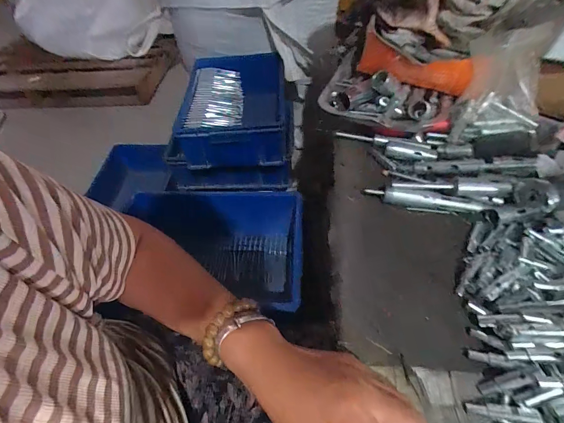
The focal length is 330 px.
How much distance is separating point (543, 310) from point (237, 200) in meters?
0.559

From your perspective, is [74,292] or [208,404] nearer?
[74,292]

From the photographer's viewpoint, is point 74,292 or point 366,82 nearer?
point 74,292

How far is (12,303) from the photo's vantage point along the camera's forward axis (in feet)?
0.671

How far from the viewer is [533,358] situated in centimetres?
30.6

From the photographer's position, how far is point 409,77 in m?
0.482

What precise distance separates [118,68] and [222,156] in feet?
3.586

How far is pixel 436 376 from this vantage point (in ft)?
1.049

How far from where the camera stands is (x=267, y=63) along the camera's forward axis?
1.067m

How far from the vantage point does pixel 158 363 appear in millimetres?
417

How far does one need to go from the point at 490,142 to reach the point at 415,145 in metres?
0.096

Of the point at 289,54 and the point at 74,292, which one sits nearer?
the point at 74,292

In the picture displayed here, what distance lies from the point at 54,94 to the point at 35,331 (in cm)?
217.2

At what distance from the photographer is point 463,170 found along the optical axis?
45.3 centimetres

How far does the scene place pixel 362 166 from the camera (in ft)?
1.602

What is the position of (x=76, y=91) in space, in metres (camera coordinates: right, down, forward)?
(-1.204, -0.703, 1.787)

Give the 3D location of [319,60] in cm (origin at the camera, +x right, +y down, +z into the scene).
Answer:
(10.9, -45.6, 100.4)

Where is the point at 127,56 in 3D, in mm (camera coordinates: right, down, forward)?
(-780, -781, 1566)

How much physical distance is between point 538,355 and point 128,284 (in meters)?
0.388

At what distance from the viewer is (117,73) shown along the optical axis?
1576mm

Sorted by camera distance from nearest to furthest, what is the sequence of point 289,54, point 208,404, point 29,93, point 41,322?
point 41,322 → point 208,404 → point 289,54 → point 29,93

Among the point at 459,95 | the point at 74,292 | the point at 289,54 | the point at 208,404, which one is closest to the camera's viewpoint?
the point at 74,292

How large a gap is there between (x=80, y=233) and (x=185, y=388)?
0.282 meters
